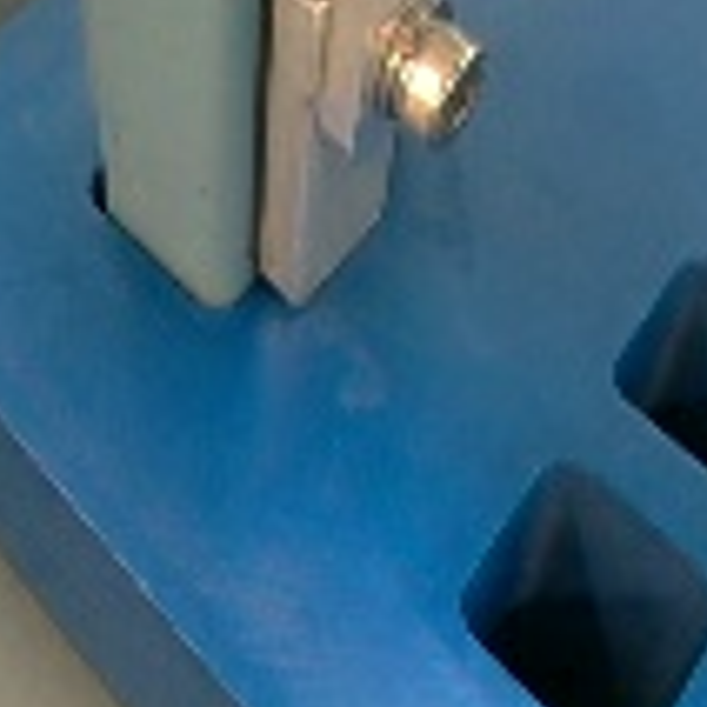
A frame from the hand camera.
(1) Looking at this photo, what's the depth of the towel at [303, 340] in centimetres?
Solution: The camera can't see the towel from here.
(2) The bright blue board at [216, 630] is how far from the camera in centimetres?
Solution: 12.5 cm.
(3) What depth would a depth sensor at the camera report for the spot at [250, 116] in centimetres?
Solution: 12.6 cm.
